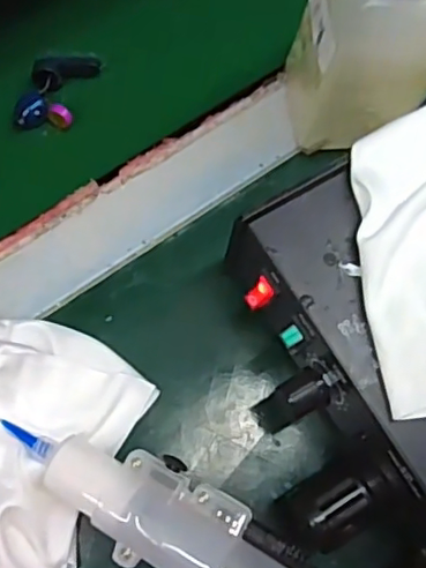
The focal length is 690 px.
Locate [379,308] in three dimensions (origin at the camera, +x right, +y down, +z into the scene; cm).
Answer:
(6.3, 1.0, 26.5)

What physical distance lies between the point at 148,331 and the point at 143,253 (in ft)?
0.13

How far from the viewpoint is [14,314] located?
0.32 metres

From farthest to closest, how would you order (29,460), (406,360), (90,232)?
(90,232) > (29,460) > (406,360)

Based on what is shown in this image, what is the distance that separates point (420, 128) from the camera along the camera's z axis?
0.947ft

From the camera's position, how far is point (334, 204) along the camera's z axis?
281 millimetres

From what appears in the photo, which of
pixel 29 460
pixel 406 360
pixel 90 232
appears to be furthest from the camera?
pixel 90 232

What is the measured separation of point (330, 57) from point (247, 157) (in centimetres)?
7.2

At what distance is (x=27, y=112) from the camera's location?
13.43 inches

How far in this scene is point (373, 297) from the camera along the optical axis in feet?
0.87

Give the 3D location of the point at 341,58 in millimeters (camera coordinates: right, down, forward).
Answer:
(53, -93, 292)

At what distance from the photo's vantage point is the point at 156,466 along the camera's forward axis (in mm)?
274

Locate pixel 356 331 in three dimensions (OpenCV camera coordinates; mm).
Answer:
(55, 19, 267)

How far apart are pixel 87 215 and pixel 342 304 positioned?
0.14m

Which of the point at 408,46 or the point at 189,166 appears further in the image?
the point at 189,166

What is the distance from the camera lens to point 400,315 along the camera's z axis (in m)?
0.26

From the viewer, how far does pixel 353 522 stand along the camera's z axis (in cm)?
26.8

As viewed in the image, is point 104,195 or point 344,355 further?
point 104,195

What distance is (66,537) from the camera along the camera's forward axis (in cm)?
28.3

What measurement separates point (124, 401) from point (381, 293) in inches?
4.75

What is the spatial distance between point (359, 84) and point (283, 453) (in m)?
0.17

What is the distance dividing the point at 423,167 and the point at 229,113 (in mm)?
116
